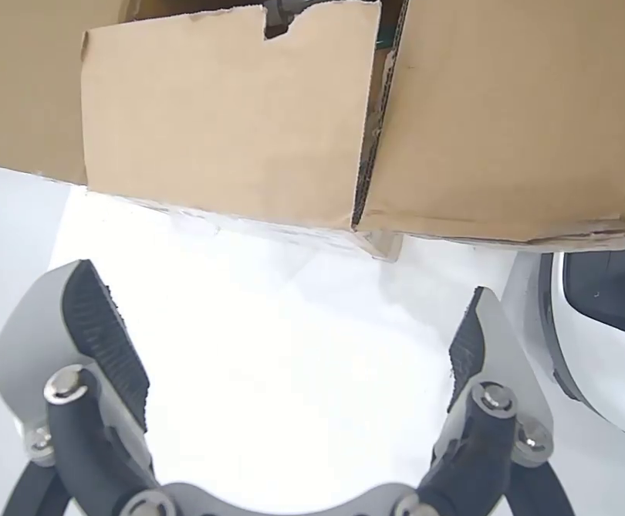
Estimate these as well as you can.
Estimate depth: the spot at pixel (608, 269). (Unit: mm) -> 618 mm
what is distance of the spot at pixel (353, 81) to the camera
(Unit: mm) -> 203 mm
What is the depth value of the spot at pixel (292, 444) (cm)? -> 37.6 cm
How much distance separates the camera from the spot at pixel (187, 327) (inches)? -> 17.3 in
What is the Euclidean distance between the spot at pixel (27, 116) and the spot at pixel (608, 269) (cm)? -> 80.9 cm
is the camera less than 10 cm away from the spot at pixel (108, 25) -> No
